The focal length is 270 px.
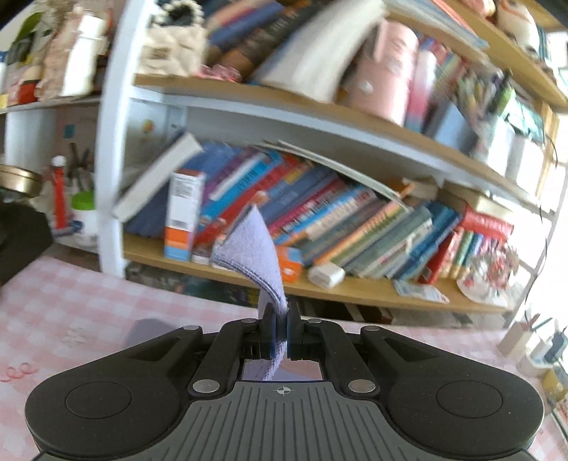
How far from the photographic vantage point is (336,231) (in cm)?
47.6

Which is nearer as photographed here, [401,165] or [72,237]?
[72,237]

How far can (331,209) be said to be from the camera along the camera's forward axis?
0.442 m

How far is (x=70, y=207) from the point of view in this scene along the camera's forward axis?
391mm

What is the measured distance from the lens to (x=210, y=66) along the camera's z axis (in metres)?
0.337

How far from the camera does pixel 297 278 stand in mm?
447

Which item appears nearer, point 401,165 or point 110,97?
point 110,97

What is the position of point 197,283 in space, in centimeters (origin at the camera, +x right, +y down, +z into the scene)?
(-16.7, 7.4, 48.4)

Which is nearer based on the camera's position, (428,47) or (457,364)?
(457,364)

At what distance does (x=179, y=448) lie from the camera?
3.8cm

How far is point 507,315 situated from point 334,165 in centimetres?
60.0

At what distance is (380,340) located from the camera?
0.082 metres

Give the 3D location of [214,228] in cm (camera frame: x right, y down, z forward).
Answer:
(-12.1, -2.8, 44.7)

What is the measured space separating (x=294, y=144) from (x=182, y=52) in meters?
0.337

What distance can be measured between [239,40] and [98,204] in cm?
34.0

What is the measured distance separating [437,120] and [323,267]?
312 mm

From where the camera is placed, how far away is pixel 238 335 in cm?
8.8

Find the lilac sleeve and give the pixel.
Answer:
[254, 248]
